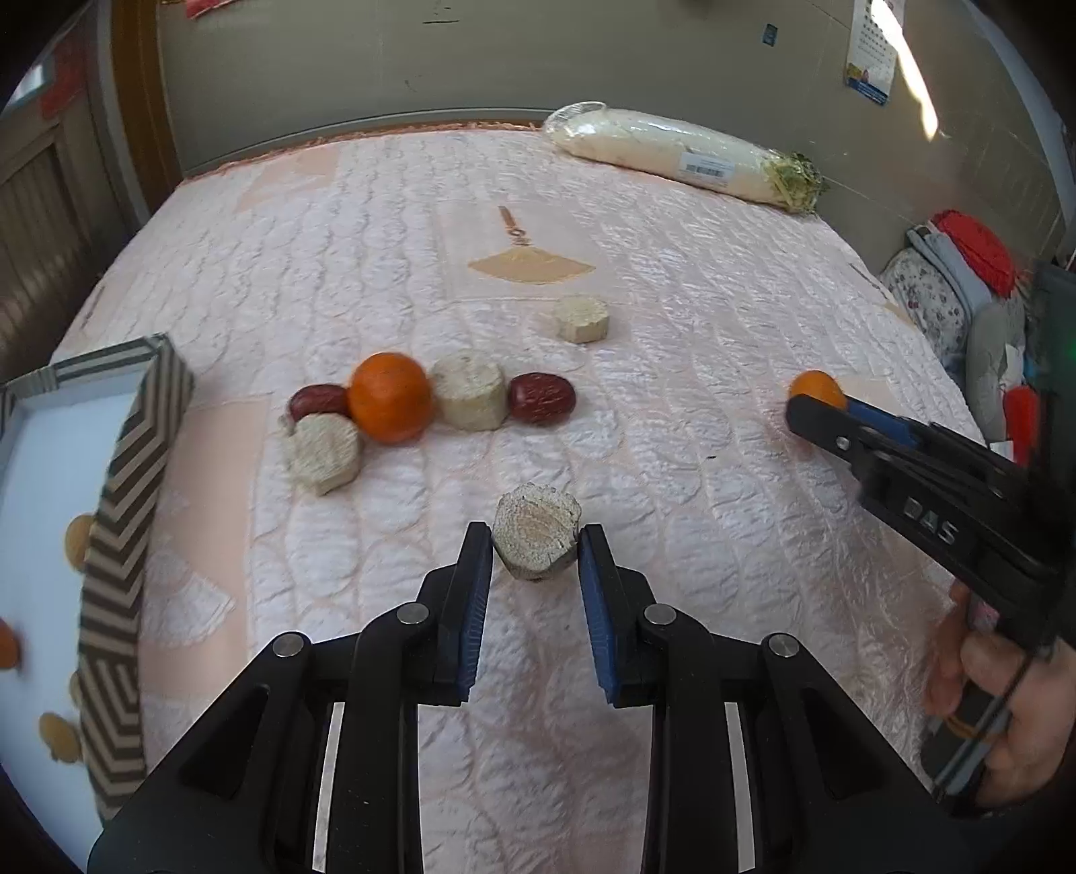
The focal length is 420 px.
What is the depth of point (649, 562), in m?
0.144
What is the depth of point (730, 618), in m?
0.133
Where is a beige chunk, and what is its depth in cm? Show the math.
Pixel: (536, 523)
Opposite edges: (528, 579), (542, 486)
Size in pixels = √((542 - 528)² + (579 - 486)²) = 94 px
Real size ≈ 2.7 cm
Distance from the camera = focal length × real size / size in pixels = 420 × 2.7 / 94 = 12.1 cm
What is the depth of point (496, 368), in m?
0.161
